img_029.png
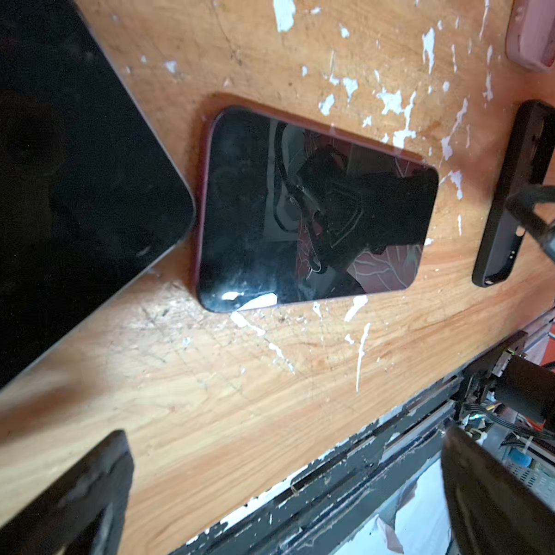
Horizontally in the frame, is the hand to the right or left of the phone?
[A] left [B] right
[A]
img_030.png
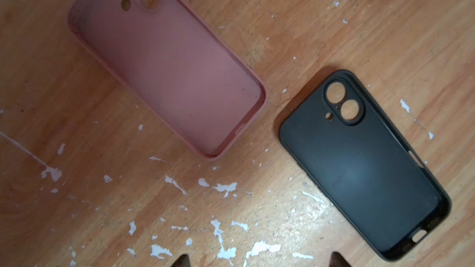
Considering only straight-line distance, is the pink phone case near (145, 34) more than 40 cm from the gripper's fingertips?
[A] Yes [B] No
[B]
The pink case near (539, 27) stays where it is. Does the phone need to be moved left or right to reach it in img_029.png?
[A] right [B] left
[A]
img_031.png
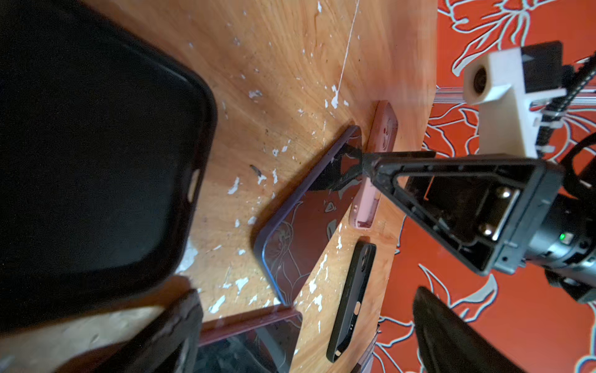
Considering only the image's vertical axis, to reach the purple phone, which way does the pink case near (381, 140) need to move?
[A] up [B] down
[B]
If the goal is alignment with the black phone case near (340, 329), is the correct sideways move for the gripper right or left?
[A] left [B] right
[B]
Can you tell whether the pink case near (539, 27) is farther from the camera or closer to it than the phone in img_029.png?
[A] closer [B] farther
[B]
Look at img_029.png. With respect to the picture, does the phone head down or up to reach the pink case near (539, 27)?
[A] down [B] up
[B]
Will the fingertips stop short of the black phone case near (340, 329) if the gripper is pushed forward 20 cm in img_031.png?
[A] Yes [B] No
[B]
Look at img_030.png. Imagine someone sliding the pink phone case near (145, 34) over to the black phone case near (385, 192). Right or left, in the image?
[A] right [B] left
[A]
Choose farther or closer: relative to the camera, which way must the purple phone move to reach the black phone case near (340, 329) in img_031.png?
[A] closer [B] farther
[B]
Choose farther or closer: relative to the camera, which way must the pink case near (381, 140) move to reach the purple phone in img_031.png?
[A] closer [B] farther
[A]
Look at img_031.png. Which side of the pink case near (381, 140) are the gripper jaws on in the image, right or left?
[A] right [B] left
[B]
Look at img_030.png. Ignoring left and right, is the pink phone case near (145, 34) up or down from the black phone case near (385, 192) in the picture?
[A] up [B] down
[A]
